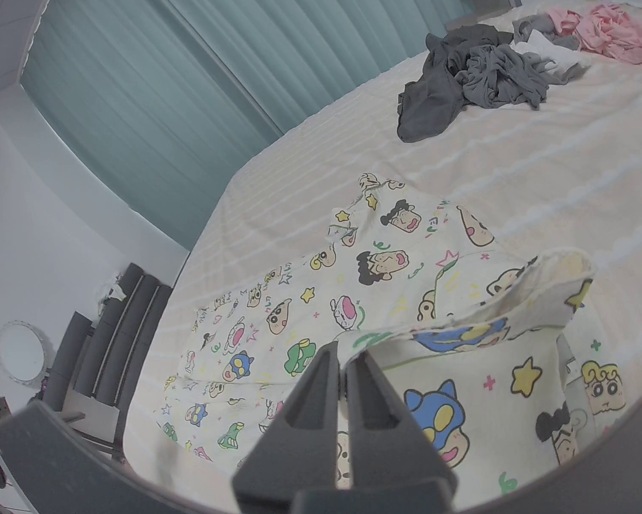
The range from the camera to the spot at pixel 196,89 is 43.0 inches.
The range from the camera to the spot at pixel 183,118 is 48.4 inches.
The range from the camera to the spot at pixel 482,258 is 6.5 inches.
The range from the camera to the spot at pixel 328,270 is 11.7 inches.
